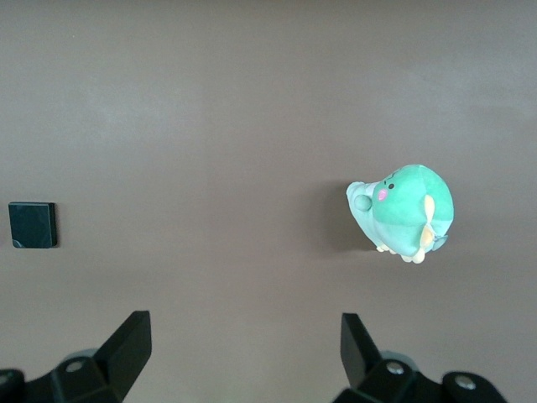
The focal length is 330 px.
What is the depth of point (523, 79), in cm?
55.9
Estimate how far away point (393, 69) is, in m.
0.558
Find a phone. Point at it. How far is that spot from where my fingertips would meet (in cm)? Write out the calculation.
Where the fingertips would meet: at (249, 321), depth ≈ 16.4 cm
Phone: at (33, 225), depth ≈ 58.3 cm
Forward = object depth - fingertip depth = 58.3 - 16.4 = 41.9 cm
Right of the fingertips ≈ -42.0 cm
Down from the fingertips ≈ -1.9 cm
Total distance = √(forward² + right² + down²) = √(41.9² + (-42.0)² + (-1.9)²) = 59.4 cm
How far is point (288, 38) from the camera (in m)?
0.551
